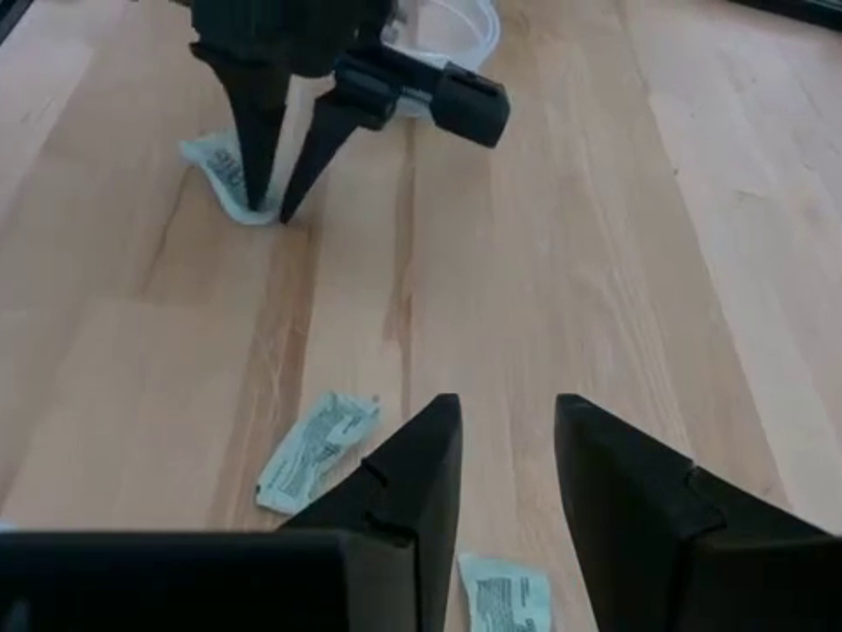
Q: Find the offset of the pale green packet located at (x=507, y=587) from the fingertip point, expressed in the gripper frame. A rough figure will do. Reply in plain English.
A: The move that takes the tool tip to the pale green packet located at (x=507, y=587), in its own frame, is 0.01 m to the right, 0.11 m down and 0.07 m forward.
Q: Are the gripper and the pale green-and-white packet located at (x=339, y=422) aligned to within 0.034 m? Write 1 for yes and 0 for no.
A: 0
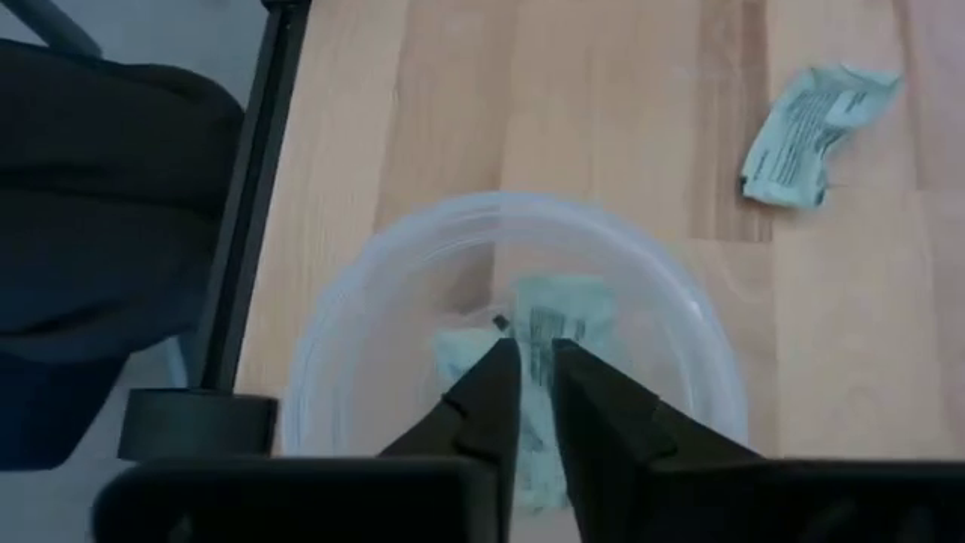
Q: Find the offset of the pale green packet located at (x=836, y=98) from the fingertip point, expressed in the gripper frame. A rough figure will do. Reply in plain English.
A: The move that takes the tool tip to the pale green packet located at (x=836, y=98), in its own frame, is 0.11 m to the right, 0.05 m up and 0.08 m forward.
